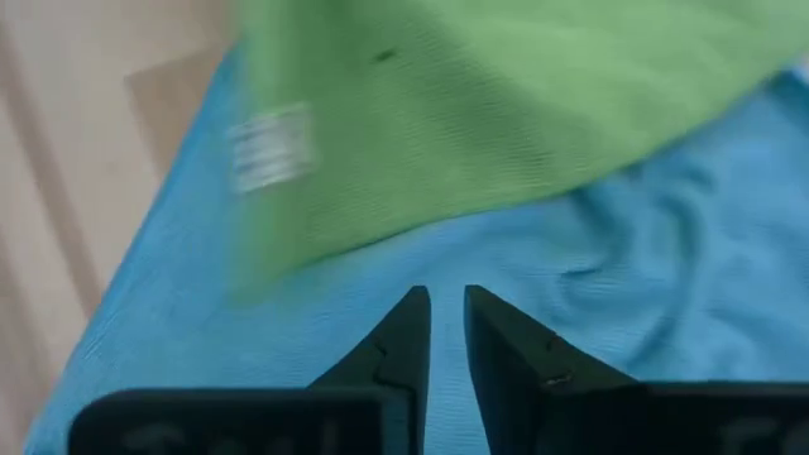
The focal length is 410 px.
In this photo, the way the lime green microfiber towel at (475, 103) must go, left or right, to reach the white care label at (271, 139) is left.
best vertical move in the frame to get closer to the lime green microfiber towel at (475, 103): up
